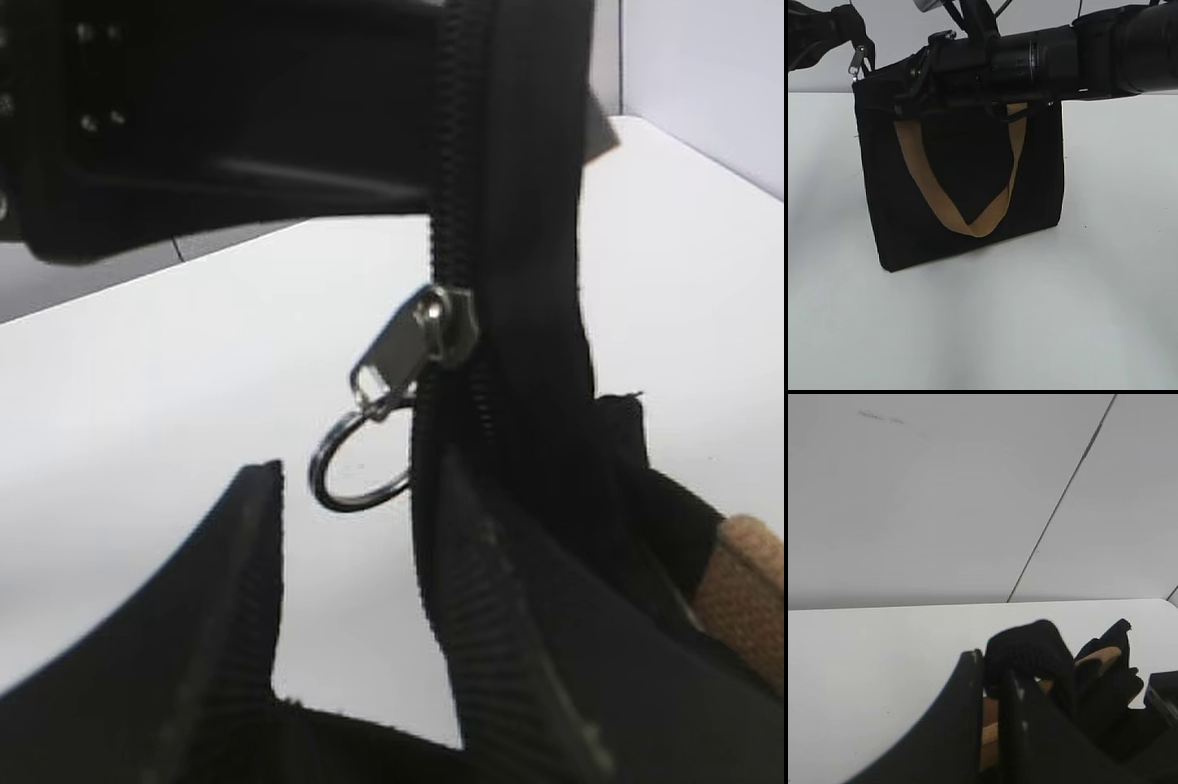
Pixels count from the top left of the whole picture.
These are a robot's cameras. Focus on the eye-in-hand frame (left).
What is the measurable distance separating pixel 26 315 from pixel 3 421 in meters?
0.128

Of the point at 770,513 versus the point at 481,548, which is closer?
the point at 481,548

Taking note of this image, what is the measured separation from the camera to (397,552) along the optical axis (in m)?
0.376

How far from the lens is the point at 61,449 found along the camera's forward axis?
1.599 feet

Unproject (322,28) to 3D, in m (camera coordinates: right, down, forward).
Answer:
(-0.009, -0.047, 0.102)

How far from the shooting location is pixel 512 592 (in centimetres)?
8.4

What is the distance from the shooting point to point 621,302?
465mm

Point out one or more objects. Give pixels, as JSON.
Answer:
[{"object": "zipper", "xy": [414, 350]}]

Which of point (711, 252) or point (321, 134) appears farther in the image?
point (711, 252)

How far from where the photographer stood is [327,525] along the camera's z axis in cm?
39.7

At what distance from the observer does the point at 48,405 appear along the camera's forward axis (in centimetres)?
52.3

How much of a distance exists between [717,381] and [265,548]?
1.165 ft

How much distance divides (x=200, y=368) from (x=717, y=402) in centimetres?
30.6

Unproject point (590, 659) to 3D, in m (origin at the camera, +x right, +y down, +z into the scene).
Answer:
(0.017, 0.023, 0.072)

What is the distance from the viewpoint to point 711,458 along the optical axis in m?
0.372

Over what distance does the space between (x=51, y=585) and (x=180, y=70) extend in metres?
0.365

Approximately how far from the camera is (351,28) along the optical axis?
0.333 ft

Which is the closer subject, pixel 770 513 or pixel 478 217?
pixel 478 217
